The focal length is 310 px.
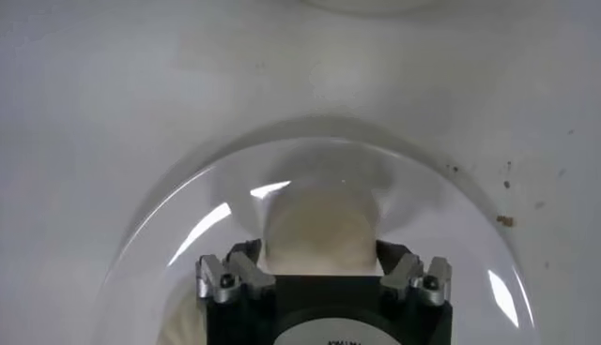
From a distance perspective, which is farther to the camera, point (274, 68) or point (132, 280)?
point (274, 68)

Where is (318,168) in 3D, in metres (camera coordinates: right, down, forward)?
(0.011, -0.004, 0.233)

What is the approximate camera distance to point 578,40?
0.262 meters

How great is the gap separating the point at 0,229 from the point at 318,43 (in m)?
0.294

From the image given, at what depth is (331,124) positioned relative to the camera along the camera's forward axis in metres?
0.252

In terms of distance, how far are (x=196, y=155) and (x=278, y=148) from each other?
73 mm

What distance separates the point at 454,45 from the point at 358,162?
135 mm

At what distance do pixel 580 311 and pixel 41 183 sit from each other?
1.453ft

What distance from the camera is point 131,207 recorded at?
0.243m

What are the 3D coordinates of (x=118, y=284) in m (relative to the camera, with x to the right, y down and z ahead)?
(-0.132, 0.079, 0.217)

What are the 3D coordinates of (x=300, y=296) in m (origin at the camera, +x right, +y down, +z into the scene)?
(-0.001, 0.059, 0.148)

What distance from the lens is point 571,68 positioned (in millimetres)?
260

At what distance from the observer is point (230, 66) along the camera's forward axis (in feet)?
0.833

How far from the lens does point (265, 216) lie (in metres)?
0.233

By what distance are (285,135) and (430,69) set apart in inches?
5.26

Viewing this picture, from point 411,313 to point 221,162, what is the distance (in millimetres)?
152

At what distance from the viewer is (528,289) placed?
9.65 inches

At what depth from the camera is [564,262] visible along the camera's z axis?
247mm

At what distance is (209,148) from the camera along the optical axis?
0.249 m

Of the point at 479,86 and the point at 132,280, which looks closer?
the point at 132,280
